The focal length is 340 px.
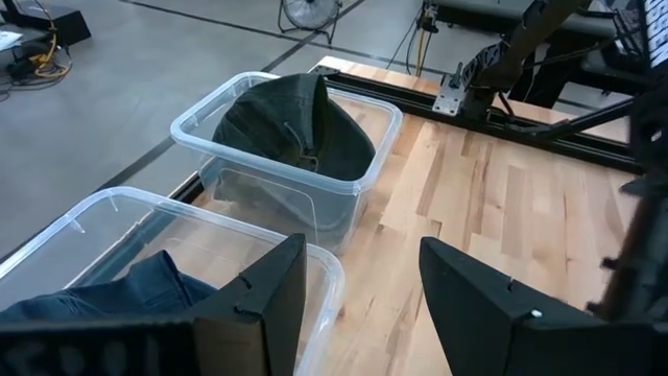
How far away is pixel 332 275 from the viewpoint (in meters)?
0.317

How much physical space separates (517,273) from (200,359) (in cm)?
53.2

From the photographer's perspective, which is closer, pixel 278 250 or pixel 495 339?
pixel 495 339

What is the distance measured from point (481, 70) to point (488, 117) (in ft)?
0.483

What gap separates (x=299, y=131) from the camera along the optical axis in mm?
492

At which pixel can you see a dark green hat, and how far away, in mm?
[297, 124], 490 mm

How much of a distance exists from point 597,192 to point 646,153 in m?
0.430

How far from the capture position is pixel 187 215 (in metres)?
0.380

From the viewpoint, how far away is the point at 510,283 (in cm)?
7.3

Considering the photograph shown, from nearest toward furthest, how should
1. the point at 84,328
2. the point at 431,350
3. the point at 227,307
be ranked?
the point at 84,328
the point at 227,307
the point at 431,350

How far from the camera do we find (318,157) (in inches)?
19.83

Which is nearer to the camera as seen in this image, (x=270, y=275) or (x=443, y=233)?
(x=270, y=275)

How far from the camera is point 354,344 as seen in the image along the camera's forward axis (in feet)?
1.316

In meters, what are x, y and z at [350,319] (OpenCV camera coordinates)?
(0.016, 0.159, 0.421)

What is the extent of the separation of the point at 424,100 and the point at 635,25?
0.498 m

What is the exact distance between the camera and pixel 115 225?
15.91 inches

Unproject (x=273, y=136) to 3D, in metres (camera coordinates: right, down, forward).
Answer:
(-0.095, -0.083, 0.507)

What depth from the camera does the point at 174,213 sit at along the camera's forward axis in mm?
386
